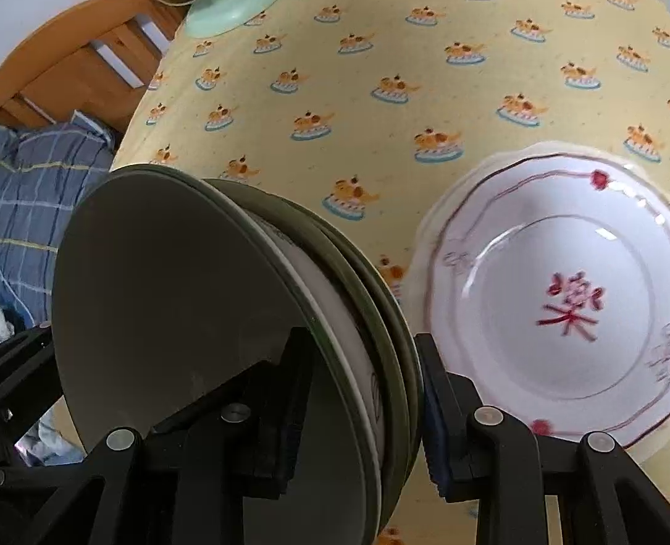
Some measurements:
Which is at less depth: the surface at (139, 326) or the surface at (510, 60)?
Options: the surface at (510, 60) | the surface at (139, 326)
the surface at (139, 326)
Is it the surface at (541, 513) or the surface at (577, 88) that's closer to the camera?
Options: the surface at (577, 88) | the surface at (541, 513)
the surface at (541, 513)
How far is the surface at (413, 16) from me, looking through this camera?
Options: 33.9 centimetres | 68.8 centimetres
33.9 centimetres
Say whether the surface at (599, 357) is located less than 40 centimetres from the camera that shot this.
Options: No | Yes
Yes
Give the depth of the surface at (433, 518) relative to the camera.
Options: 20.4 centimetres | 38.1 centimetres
20.4 centimetres
